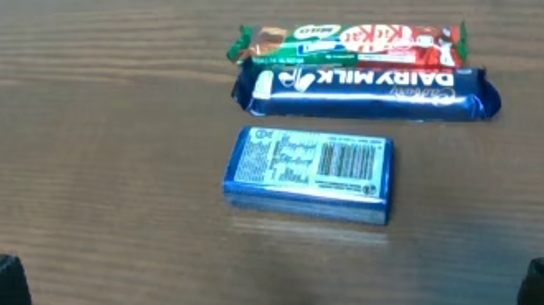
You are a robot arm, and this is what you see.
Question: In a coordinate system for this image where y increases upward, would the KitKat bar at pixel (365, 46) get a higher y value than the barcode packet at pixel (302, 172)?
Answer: yes

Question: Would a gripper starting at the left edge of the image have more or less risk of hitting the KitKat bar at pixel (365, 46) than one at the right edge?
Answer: less

